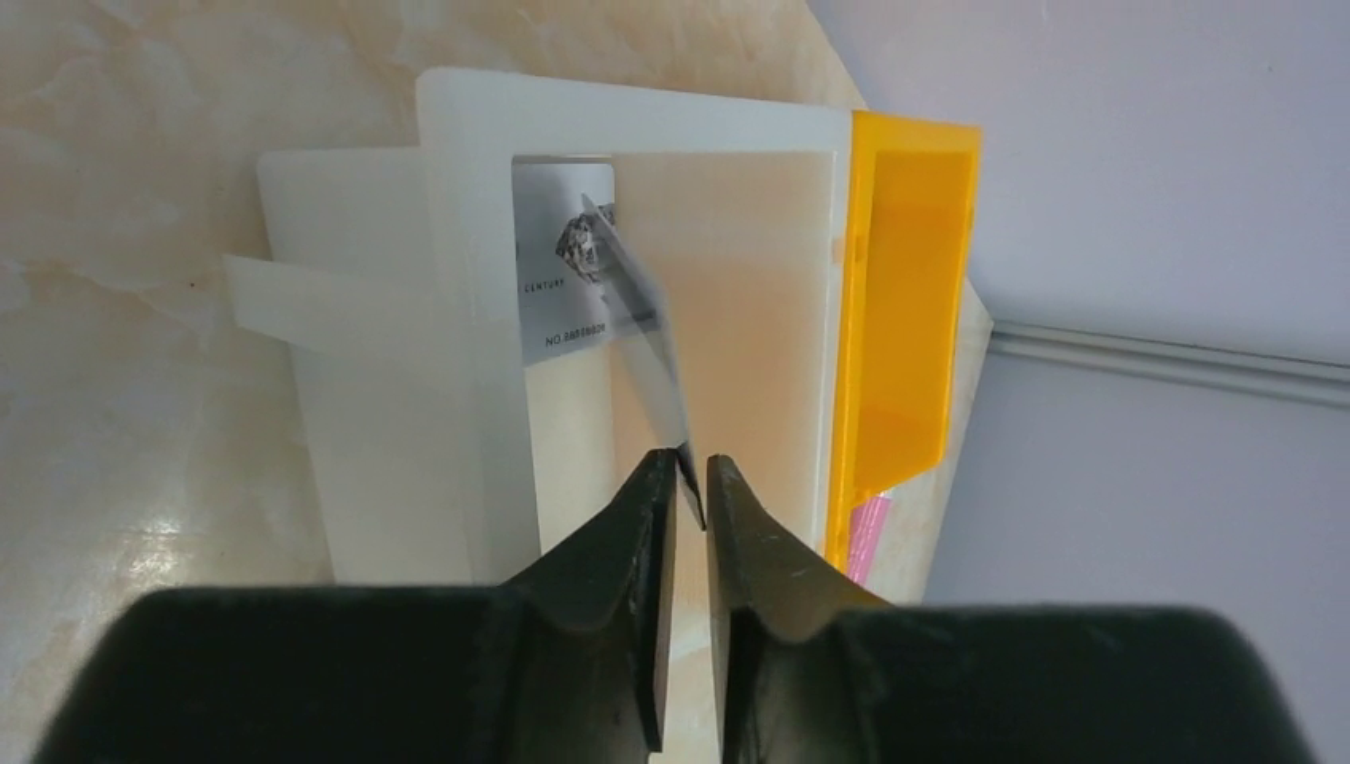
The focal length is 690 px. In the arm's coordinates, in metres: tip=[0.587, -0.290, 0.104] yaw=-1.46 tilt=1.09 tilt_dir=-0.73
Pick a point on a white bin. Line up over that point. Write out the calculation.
White bin: at (462, 191)
Going straight down, the gripper lands at: (464, 414)
Offset right in the image ≈ -0.057 m
Offset up in the image ≈ 0.057 m
Image right, in the arm's axes = (cos(yaw), sin(yaw)) = (cos(-1.46), sin(-1.46)) = (0.111, -0.994)
Image up, in the arm's axes = (-sin(yaw), cos(yaw)) = (0.994, 0.111)
Move = offset right × image right + offset up × image up = -0.057 × (0.111, -0.994) + 0.057 × (0.994, 0.111) = (0.050, 0.063) m
Goal = tip + move = (0.587, -0.290) + (0.050, 0.063) = (0.637, -0.227) m
Length of the move = √(0.050² + 0.063²) = 0.080 m
Lined up already (within 0.02 m)? 0.080 ≥ 0.02, so no
